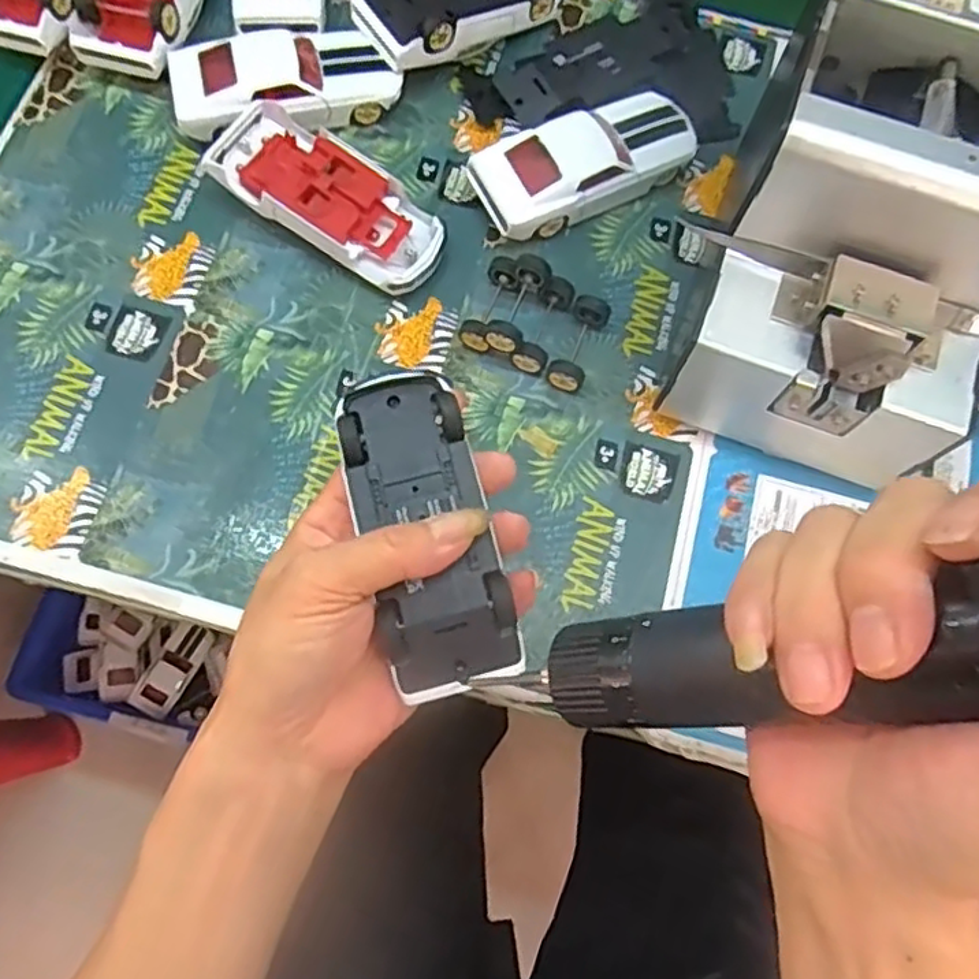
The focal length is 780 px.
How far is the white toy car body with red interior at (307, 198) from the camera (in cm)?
42.6
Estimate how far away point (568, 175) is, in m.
0.42
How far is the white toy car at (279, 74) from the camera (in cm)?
44.7
